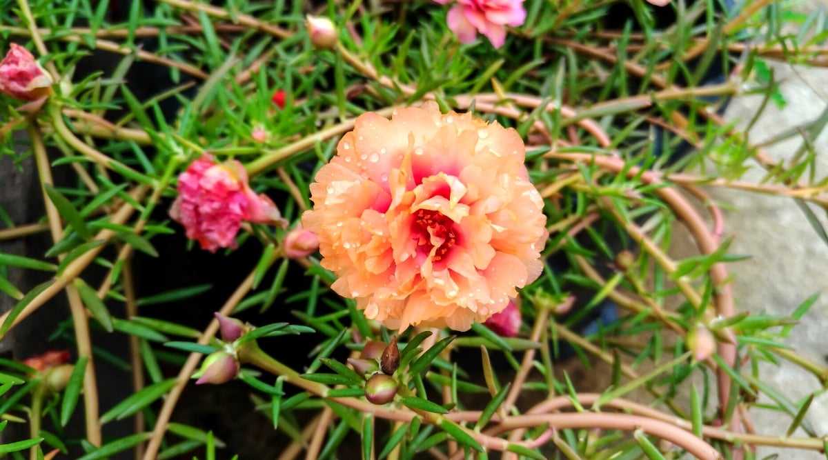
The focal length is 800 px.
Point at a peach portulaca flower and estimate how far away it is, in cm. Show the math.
Pixel: (428, 218)
Edges: (310, 185), (539, 252)
Apparent size = sqrt((539 - 310)**2 + (252 - 185)**2) = 239 px
Physical size ~ 4.4 cm
Depth = focal length * physical size / apparent size = 800 * 4.4 / 239 = 14.7 cm
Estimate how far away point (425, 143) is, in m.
0.149
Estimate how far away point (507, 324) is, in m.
0.216
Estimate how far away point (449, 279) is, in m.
0.146
